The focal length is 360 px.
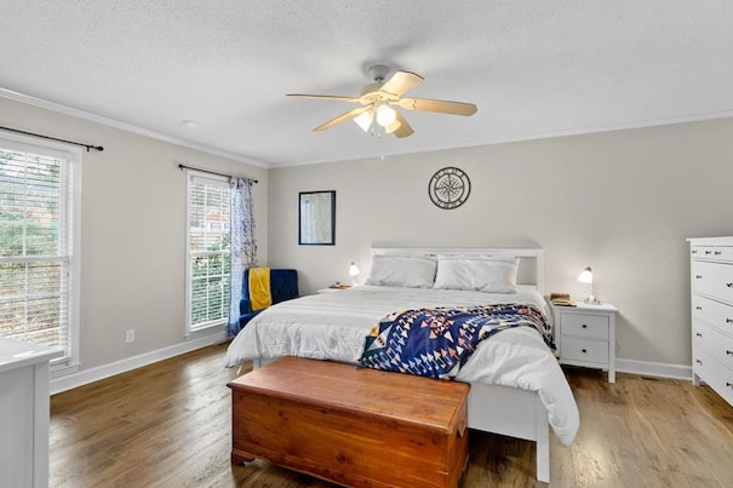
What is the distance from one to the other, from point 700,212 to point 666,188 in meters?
0.34

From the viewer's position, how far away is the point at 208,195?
445 cm

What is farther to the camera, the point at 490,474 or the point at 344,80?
the point at 344,80

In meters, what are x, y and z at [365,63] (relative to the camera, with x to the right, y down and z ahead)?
(-0.01, -1.14, 2.28)

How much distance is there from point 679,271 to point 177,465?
14.1 ft

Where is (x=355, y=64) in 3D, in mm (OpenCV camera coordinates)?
(-69, -1142, 2296)

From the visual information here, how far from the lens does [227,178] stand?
15.2ft

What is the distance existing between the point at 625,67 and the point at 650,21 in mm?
531

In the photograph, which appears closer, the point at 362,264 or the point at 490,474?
the point at 490,474

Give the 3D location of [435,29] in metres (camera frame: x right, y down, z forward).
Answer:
(0.37, -1.15, 1.93)

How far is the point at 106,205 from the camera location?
338 cm

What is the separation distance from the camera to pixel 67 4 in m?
1.76

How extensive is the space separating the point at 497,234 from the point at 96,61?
3.75 meters

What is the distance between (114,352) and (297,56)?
3206 mm

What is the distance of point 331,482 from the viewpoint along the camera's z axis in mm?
1836

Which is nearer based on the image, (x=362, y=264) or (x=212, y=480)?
(x=212, y=480)

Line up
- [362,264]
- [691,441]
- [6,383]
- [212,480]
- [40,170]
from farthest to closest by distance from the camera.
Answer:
1. [362,264]
2. [40,170]
3. [691,441]
4. [212,480]
5. [6,383]

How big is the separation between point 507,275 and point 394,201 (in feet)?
5.62

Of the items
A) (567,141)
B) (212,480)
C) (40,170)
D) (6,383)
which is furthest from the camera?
(567,141)

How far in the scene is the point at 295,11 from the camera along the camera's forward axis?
5.87 feet

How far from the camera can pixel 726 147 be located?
316cm

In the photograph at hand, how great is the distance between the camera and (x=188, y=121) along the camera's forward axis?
11.2 ft

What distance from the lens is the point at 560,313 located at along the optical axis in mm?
3387
